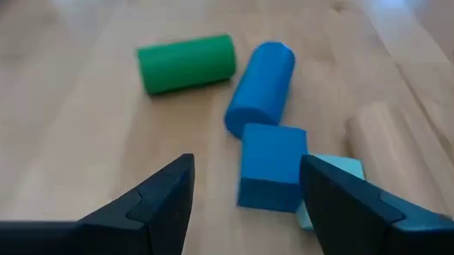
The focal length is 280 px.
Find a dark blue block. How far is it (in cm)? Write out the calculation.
Pixel: (274, 144)
Opposite edges: (267, 209), (276, 126)
Size in the image = √((276 − 267)² + (209 − 126)²) = 83 px
Real size ≈ 3.9 cm
Distance = focal length × real size / size in the image = 280 × 3.9 / 83 = 13.2 cm
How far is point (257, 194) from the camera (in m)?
0.124
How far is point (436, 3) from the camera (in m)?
0.280
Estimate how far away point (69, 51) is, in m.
0.212
